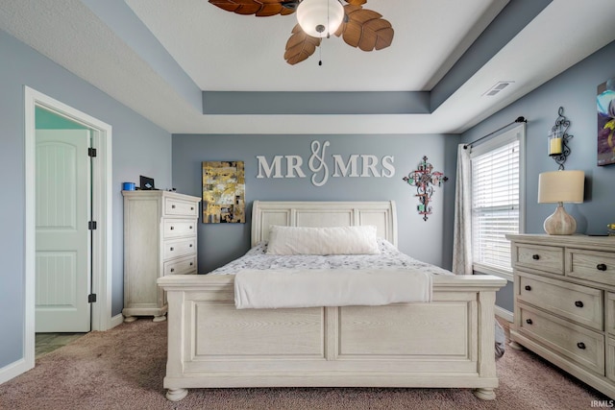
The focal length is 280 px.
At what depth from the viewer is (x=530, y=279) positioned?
6.94 ft

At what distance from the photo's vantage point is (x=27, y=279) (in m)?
1.95

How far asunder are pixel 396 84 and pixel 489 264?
2.33 meters

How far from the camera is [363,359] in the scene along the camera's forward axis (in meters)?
1.62

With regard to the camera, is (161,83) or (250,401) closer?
(250,401)

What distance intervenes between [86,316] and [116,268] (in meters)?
0.48

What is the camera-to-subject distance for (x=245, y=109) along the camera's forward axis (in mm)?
3264

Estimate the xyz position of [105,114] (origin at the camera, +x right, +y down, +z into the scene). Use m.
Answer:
(-1.95, -0.87, 2.71)

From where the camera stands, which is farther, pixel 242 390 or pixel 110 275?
pixel 110 275

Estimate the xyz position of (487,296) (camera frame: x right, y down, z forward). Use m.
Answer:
(1.02, 0.52, 1.60)

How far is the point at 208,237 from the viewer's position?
13.0 feet

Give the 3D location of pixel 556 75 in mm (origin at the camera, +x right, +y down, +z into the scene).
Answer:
(2065, -1074, 2328)

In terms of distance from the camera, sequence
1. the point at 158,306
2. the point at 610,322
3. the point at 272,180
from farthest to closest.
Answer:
the point at 272,180, the point at 158,306, the point at 610,322

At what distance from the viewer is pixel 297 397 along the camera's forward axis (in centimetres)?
164

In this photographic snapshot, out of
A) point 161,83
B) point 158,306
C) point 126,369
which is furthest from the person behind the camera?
point 158,306

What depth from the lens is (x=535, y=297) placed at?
2.06 meters

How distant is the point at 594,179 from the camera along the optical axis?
2033mm

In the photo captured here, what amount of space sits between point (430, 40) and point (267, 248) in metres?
2.56

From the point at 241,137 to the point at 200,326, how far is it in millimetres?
2894

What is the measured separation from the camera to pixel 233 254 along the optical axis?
3953mm

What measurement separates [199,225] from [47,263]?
64.1 inches

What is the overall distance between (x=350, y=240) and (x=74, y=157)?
9.36ft
